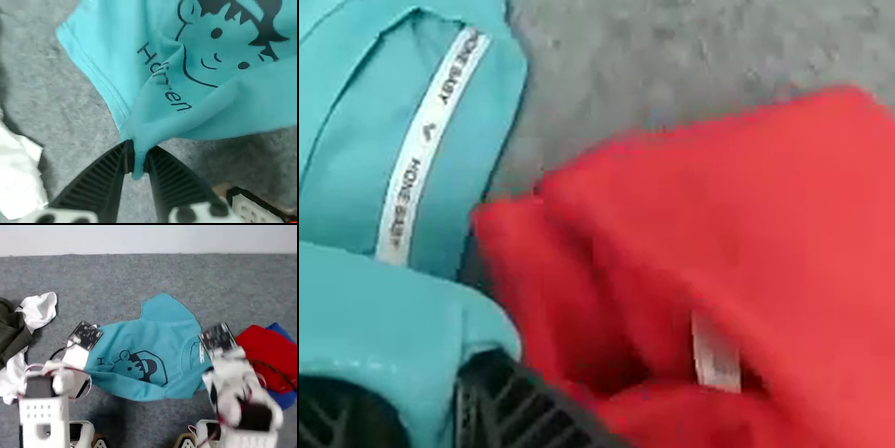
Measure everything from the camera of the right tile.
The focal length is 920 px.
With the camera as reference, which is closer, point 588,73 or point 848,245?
point 848,245

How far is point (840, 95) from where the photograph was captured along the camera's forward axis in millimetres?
290

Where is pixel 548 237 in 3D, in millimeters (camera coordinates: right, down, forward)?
(-13, 4, 247)

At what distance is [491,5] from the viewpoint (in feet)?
0.89

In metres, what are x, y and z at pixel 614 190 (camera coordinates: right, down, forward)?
(0.005, -0.009, 0.252)

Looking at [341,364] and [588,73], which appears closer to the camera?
[341,364]

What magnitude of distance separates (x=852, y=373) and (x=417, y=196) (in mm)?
124

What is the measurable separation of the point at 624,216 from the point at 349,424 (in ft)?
0.47

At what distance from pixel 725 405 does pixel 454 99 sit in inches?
4.38

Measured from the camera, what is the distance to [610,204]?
24.9 cm

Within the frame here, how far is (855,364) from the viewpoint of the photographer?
0.25m

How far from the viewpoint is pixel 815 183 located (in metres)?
0.27

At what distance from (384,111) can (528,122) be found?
57mm

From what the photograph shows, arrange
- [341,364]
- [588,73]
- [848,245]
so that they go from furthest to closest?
[588,73] > [848,245] > [341,364]

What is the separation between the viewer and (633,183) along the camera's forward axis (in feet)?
0.84

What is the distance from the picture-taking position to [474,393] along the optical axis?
0.389ft

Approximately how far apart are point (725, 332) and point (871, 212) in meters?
0.07

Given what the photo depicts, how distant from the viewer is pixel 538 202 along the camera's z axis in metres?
0.25

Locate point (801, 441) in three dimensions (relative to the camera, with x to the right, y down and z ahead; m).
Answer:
(0.052, 0.056, 0.248)

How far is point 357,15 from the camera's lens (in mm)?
255

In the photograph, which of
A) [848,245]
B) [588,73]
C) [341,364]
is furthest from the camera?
[588,73]

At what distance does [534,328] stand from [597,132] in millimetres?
89
